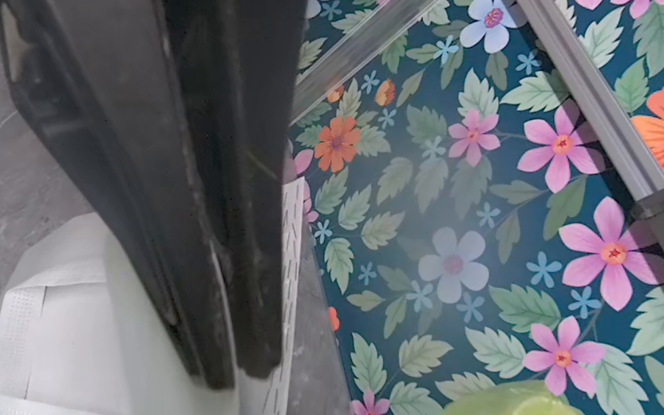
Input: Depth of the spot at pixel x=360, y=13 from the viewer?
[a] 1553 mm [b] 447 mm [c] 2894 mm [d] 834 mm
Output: d
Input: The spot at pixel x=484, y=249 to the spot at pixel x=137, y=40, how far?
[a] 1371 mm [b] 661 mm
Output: b
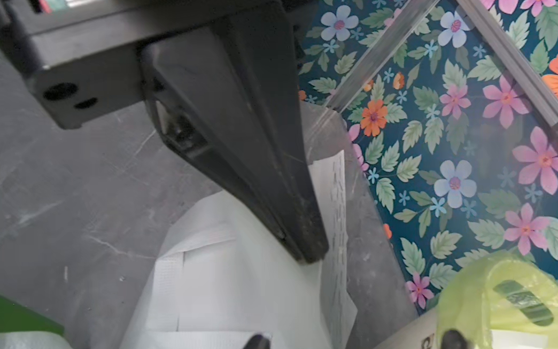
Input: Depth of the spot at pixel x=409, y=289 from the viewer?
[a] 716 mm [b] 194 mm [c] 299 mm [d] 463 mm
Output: a
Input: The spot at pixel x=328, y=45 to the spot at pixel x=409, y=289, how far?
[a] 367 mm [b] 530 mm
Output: b
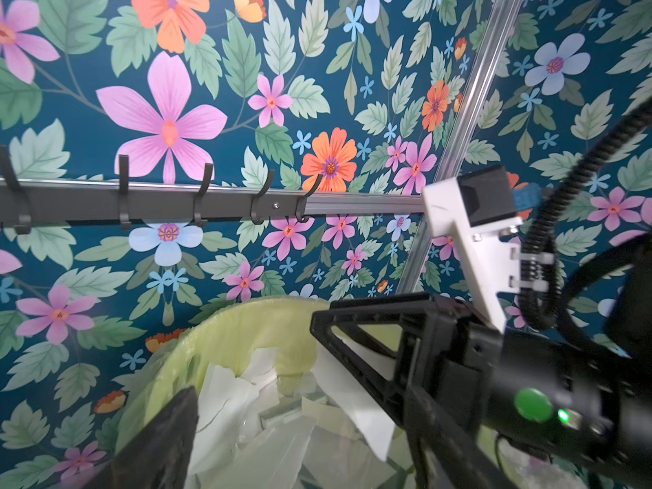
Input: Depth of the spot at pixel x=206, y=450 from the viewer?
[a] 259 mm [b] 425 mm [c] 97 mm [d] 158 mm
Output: a
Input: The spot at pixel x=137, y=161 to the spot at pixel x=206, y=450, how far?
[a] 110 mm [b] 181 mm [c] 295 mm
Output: c
